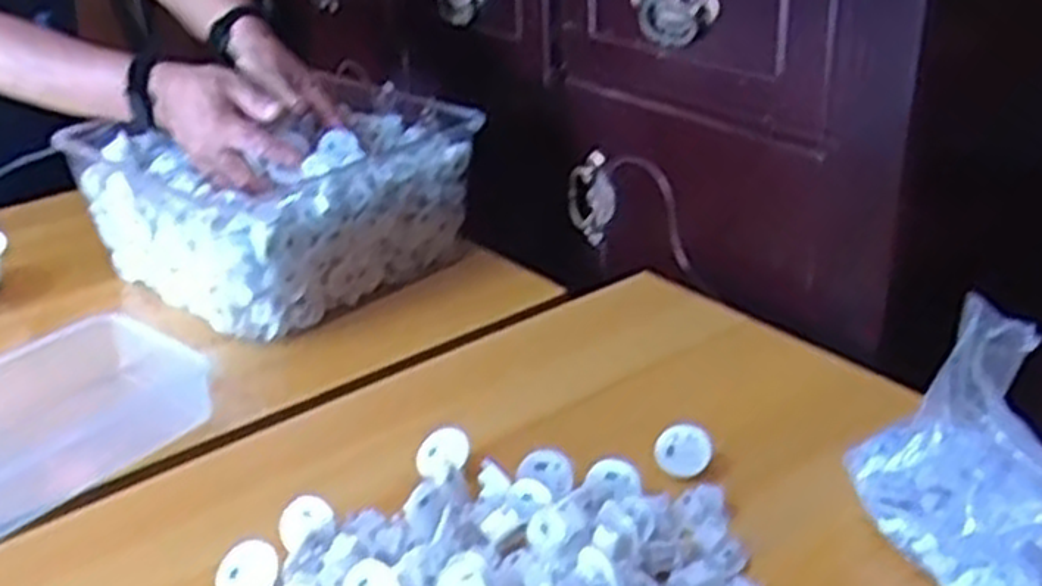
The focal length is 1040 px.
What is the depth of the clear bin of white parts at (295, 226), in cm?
101.2
